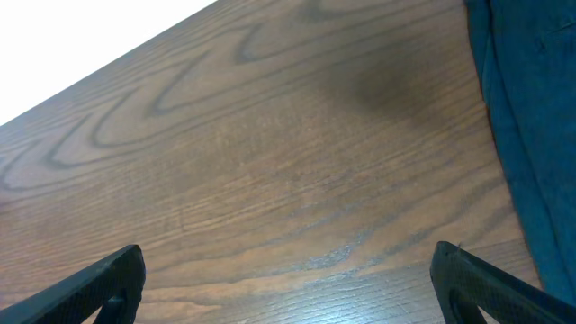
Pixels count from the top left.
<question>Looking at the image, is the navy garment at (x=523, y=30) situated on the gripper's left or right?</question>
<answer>Right.</answer>
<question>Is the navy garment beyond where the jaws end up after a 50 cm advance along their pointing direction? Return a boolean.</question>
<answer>False</answer>
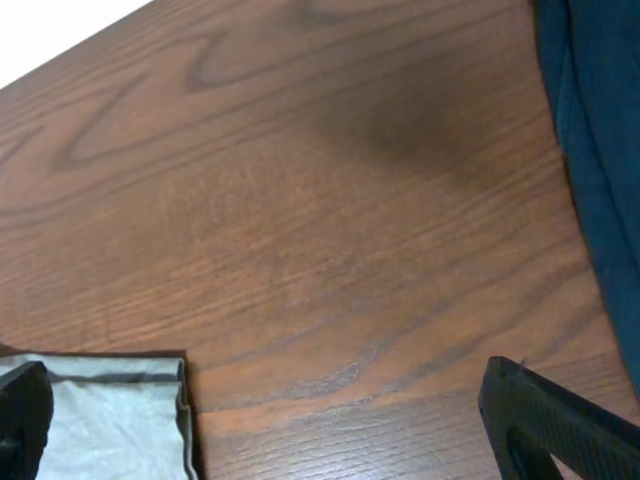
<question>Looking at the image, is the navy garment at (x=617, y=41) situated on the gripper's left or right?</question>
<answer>Right.</answer>
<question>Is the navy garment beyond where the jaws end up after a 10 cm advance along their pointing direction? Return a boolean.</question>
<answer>True</answer>
